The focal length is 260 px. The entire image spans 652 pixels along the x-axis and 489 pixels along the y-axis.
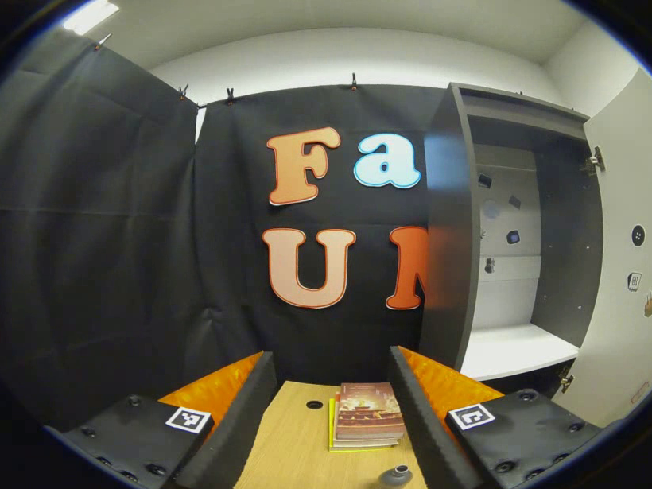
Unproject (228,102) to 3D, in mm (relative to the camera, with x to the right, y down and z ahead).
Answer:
(-465, -756, 964)

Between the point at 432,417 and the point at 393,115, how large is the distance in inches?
42.75

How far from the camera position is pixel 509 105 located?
368 mm

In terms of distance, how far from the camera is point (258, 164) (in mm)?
960

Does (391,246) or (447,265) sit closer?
(447,265)

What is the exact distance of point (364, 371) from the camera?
0.89 metres

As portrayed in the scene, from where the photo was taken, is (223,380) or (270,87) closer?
(223,380)

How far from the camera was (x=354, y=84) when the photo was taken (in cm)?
91.0

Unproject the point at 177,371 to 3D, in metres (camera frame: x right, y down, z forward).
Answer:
(-0.531, 0.522, 0.689)

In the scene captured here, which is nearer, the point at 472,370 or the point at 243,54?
the point at 472,370

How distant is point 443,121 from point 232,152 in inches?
33.68

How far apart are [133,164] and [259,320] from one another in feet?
2.69

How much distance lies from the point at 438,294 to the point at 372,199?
1.504 feet

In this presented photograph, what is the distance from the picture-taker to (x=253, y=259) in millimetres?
969

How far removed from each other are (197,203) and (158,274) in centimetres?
37.6

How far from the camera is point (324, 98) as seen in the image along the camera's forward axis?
0.94 m

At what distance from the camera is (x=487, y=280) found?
2.033 feet

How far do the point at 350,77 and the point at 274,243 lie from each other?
0.97m

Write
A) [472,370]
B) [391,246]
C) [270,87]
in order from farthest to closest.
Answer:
[270,87]
[391,246]
[472,370]

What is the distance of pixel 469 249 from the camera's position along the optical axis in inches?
15.97

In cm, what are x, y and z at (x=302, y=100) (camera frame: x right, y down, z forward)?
(-10.6, -72.3, 95.6)

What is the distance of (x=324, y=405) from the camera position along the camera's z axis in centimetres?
73.5

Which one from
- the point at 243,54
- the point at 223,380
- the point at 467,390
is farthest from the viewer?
the point at 243,54
